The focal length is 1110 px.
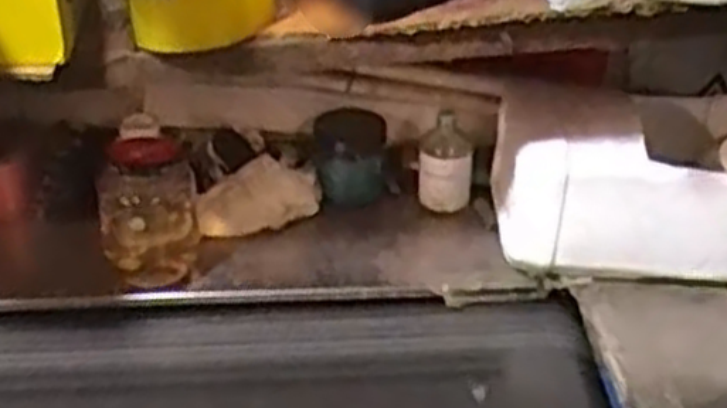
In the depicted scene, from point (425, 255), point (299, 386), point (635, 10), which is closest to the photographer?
point (635, 10)

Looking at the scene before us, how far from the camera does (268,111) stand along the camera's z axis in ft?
3.728

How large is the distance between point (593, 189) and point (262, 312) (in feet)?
1.001

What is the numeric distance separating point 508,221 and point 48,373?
41.5cm

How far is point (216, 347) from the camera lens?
93.3 centimetres

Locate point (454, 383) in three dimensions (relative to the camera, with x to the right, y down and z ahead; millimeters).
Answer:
(73, 144, 904)

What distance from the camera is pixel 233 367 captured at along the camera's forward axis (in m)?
0.915

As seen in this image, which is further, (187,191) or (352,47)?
(187,191)

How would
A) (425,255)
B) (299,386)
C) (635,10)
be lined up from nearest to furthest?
(635,10) → (299,386) → (425,255)

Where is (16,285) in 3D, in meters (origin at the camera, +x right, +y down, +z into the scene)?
(-0.330, 0.077, 1.060)

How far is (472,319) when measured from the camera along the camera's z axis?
38.58 inches

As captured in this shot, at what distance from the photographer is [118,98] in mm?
1050

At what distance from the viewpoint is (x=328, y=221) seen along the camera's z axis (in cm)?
110.0

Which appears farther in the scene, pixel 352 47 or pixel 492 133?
pixel 492 133

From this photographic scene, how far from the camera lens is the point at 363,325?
963 millimetres

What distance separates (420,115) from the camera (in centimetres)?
114.5

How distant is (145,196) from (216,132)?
199 mm

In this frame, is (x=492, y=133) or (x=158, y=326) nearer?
(x=158, y=326)

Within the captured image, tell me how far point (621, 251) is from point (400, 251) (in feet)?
0.669

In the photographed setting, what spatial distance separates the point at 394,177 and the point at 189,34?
348mm

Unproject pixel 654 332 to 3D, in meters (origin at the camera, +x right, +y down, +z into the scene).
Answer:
(0.252, 0.111, 0.975)

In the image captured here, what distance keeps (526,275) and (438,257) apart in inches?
3.54

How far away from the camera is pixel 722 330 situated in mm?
973
